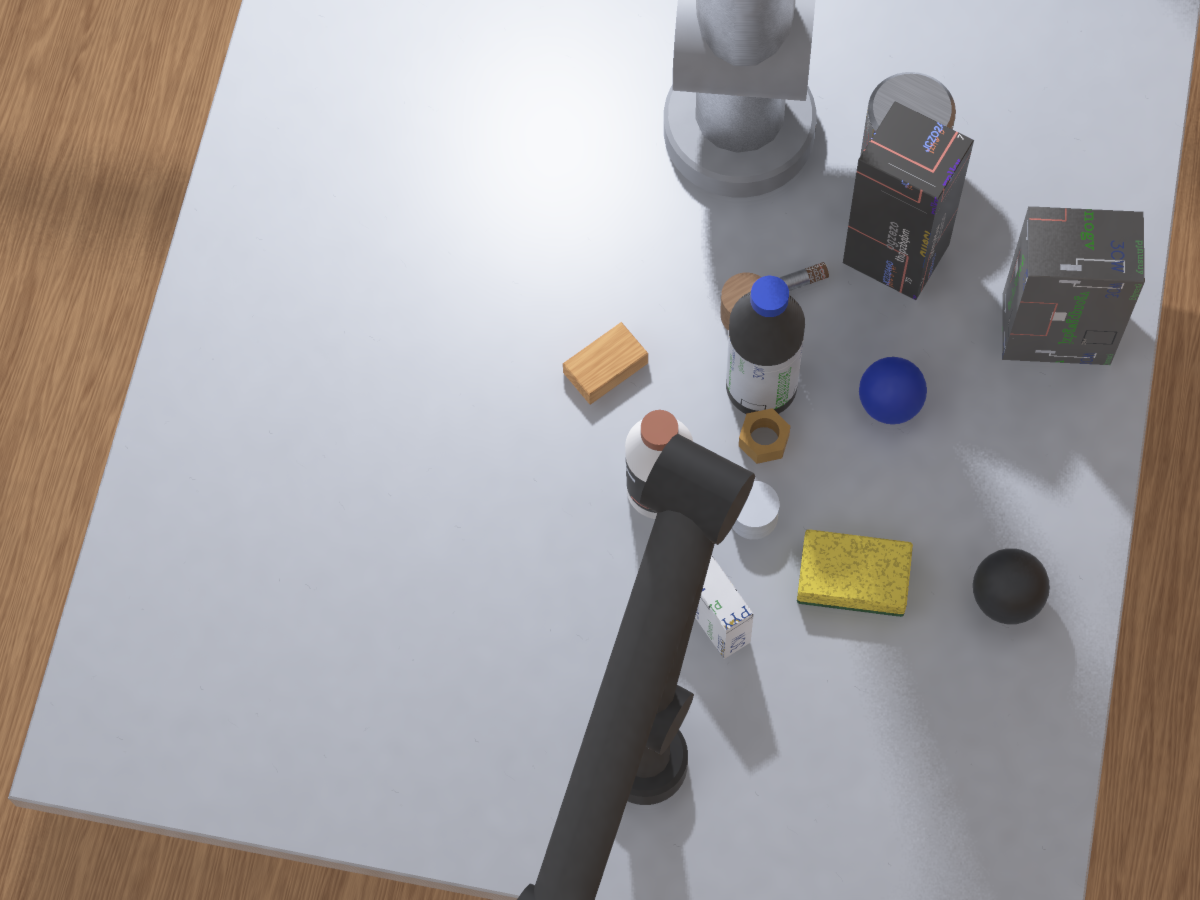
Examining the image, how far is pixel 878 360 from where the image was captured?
2.085 meters

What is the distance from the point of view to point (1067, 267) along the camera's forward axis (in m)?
1.976

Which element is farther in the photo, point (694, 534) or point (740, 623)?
point (740, 623)

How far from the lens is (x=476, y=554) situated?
6.801 ft

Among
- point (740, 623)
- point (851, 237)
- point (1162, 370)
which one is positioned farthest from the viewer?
point (1162, 370)

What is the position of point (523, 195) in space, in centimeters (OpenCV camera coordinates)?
(-6.7, -22.4, 219.7)

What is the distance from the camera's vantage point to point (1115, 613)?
6.696 ft

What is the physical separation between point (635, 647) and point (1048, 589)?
0.531m

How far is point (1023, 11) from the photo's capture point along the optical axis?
7.396 ft

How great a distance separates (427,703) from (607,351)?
1.104 ft

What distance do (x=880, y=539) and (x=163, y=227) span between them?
1.359 metres

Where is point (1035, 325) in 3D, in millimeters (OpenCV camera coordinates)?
(360, -103, 2058)

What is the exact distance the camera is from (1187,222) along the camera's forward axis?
3073 millimetres

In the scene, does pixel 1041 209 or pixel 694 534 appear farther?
pixel 1041 209

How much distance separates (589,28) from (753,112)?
22.8 cm

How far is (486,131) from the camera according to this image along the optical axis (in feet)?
7.289

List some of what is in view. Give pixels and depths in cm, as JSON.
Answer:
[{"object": "battery", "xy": [806, 276], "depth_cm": 214.6}, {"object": "ball", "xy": [892, 390], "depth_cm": 206.0}]

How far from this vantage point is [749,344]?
1992 millimetres
